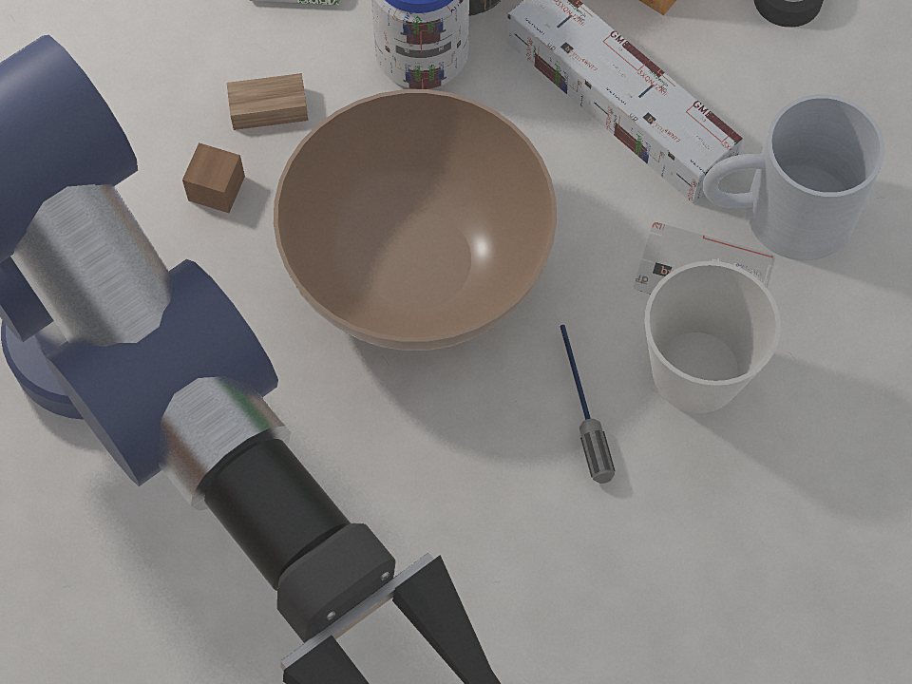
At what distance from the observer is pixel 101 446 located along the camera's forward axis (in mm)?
1200

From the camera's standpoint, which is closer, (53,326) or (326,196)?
(53,326)

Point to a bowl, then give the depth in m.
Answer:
(415, 218), 1.262 m

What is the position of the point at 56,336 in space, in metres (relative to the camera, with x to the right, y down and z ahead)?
(-0.248, -0.003, 1.136)

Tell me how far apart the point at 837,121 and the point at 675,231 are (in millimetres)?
132

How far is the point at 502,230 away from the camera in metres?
1.245

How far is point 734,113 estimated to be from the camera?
129.9 cm

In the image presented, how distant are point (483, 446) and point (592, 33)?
0.306m

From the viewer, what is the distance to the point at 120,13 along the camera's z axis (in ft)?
4.372

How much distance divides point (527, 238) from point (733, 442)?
0.630 ft

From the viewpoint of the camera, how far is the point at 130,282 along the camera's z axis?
36.67 inches

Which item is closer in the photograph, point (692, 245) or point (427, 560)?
point (427, 560)

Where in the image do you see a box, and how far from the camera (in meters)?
(622,90), 1.261 meters

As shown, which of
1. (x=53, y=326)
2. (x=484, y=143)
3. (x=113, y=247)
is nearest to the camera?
(x=113, y=247)

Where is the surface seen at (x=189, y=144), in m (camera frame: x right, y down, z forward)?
(-0.188, -0.139, 1.289)

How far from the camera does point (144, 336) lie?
3.071 ft

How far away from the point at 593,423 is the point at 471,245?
0.156 meters

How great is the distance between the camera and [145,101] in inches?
51.32

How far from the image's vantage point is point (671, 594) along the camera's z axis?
3.807 ft
